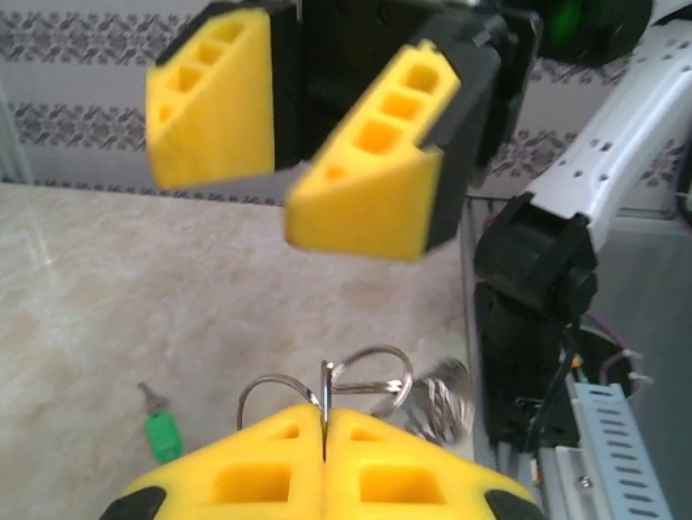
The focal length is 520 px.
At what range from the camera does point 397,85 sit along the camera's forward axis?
13.3cm

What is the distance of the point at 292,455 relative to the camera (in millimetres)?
74

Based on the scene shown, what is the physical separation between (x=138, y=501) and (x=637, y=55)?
1.584 ft

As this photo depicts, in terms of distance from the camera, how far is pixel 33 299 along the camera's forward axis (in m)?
0.54

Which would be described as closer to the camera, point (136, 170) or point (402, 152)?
point (402, 152)

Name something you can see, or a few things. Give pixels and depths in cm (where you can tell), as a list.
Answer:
- green-headed key (161, 434): 40.2 cm
- keyring (441, 404)

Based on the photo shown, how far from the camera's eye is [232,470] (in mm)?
72

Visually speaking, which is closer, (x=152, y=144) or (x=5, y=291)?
(x=152, y=144)

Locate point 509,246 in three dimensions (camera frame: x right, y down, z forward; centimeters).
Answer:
(12.5, -1.0, 40.0)

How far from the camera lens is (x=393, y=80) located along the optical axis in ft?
0.44

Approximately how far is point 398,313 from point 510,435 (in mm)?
167

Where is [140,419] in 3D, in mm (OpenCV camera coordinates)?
(-169, 132, 418)

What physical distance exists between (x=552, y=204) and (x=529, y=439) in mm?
179

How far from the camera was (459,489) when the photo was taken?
0.07 metres

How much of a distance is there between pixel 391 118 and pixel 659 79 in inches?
14.52

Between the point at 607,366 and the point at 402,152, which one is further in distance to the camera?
the point at 607,366

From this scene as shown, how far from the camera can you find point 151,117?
0.461 ft

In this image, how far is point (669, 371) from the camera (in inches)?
18.73
